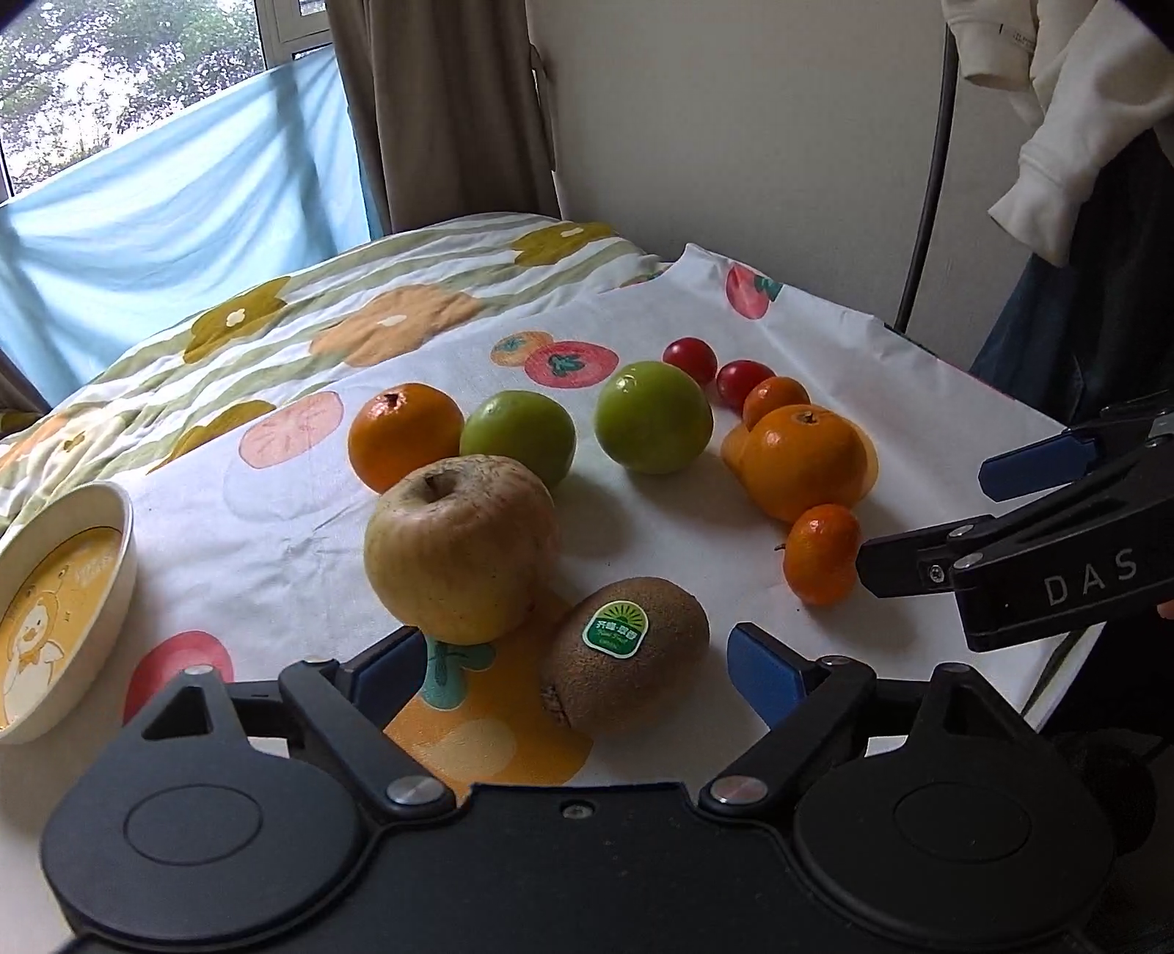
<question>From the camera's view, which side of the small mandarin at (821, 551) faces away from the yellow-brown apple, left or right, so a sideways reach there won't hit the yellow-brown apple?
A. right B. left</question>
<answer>A</answer>
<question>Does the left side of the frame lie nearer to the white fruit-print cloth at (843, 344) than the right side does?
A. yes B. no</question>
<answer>B</answer>
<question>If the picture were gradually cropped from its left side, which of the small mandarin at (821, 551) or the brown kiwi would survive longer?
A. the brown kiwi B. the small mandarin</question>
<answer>B</answer>
